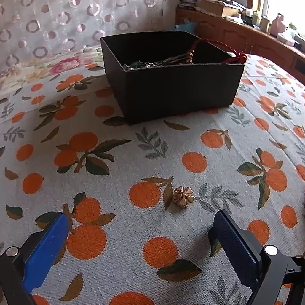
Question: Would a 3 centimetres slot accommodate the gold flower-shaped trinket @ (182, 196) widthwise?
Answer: Yep

